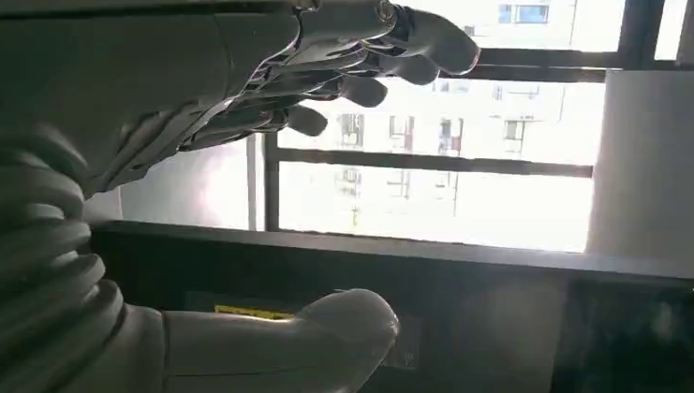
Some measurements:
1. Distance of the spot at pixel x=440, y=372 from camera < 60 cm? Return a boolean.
true
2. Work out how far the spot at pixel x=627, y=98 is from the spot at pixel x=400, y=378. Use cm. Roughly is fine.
200 cm
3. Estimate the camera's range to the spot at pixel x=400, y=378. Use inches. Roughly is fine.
12 in
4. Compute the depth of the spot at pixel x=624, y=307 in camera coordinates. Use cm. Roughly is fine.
27 cm
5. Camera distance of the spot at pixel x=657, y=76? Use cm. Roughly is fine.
174 cm
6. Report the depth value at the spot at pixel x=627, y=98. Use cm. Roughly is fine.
177 cm
